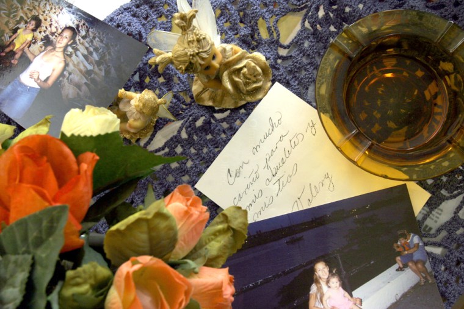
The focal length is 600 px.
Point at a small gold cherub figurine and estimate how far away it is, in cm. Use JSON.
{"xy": [212, 65], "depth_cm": 40.9}
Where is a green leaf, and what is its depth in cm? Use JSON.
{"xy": [115, 158], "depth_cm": 31.0}
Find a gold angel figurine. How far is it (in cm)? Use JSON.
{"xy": [138, 112], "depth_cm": 44.1}
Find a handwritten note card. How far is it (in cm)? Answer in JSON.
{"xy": [287, 164], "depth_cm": 44.9}
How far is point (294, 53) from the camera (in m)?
0.453
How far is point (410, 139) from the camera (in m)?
0.437
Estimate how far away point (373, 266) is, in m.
0.435
